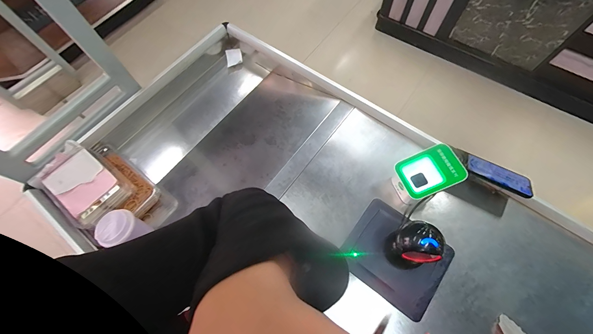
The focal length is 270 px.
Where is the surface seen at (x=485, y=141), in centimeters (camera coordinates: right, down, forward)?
(150.5, -20.5, 210.9)

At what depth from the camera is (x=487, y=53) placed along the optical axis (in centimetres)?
184.1

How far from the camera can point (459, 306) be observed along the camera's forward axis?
0.61 m

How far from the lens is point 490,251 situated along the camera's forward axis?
0.65m

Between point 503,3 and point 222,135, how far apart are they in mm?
1860

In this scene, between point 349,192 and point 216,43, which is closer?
point 349,192

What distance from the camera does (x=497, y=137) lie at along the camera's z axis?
2.08 metres

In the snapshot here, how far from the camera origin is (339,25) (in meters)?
2.20

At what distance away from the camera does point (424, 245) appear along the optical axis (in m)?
0.52

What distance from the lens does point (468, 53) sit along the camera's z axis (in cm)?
192.3

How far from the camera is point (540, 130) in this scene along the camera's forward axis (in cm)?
196.6

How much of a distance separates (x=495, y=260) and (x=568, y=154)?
1994 mm

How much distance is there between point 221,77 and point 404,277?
924 millimetres

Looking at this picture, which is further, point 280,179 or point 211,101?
point 211,101

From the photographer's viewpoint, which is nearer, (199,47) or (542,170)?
(199,47)

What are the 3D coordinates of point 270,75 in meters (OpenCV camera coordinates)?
(-0.097, -0.346, 1.002)

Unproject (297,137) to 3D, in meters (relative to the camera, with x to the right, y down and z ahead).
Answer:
(0.002, -0.090, 0.801)

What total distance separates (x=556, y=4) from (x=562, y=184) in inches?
49.62

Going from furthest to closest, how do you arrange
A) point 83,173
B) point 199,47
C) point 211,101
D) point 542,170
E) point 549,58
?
point 542,170
point 549,58
point 211,101
point 199,47
point 83,173

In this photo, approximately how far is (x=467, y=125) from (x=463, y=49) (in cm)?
56.7

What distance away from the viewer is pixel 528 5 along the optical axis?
1.53m

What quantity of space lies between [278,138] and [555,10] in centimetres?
180.6

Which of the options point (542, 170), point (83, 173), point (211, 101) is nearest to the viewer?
point (83, 173)
